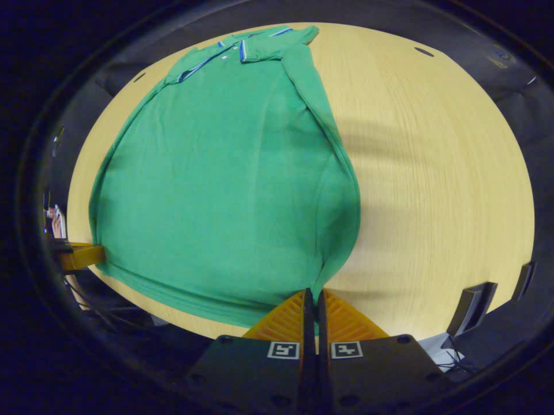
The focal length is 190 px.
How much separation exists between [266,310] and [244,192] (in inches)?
4.45

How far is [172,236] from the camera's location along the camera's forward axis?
156 mm

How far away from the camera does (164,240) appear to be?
0.16 m

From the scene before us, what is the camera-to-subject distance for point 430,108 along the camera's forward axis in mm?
143

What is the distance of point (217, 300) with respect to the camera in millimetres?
140

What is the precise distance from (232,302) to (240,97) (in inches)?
9.02

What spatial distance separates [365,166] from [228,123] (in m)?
0.14

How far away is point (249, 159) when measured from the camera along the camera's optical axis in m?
0.15

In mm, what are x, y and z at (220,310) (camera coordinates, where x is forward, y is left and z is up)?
(140, 58, -104)

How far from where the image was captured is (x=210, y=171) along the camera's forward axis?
0.16 meters

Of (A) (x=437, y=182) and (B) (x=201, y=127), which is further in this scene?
(B) (x=201, y=127)

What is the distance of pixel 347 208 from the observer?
0.448ft

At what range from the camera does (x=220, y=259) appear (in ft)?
0.47

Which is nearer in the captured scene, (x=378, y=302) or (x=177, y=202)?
(x=378, y=302)

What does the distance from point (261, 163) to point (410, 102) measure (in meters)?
0.20

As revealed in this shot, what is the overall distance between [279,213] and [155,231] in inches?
5.21

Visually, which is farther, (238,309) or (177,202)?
(177,202)

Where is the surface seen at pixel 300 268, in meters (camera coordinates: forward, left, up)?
(0.134, -0.017, -0.053)

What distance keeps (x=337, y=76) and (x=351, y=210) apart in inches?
7.68

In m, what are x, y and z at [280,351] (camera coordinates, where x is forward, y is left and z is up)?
(0.051, 0.003, -0.063)

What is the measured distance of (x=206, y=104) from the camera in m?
0.17
